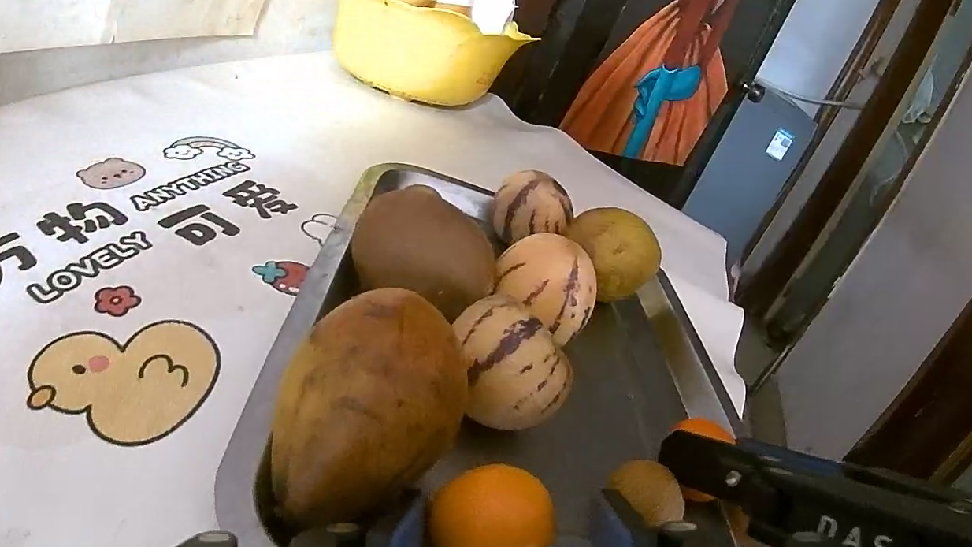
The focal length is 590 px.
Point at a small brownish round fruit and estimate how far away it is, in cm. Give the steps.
Pixel: (528, 203)
Edge pixels: (492, 212), (568, 196)
Size in the image = sqrt((568 - 492)^2 + (212 - 196)^2) = 78 px
Physical size: about 4.5 cm
Distance from the camera = focal length * physical size / size in the image = 590 * 4.5 / 78 = 34.0 cm
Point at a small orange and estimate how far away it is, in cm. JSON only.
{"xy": [494, 527], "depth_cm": 14.3}
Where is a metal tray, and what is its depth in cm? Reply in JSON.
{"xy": [647, 373], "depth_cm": 29.1}
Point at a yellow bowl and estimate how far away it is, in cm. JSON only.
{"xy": [424, 53], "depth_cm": 45.7}
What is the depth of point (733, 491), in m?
0.166
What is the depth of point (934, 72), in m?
1.628
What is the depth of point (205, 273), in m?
0.214
